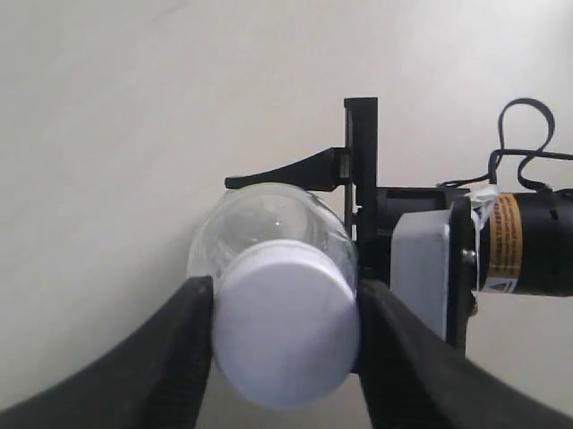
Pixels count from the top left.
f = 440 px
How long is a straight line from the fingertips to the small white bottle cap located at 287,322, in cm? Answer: 1.9 centimetres
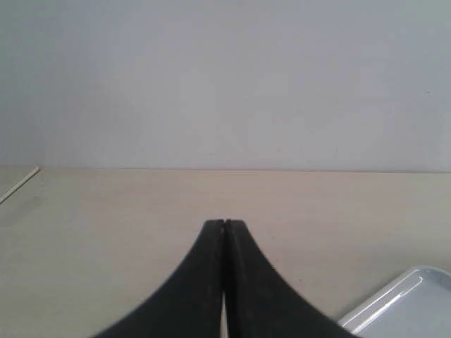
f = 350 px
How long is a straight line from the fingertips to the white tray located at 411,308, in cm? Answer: 35.1 centimetres
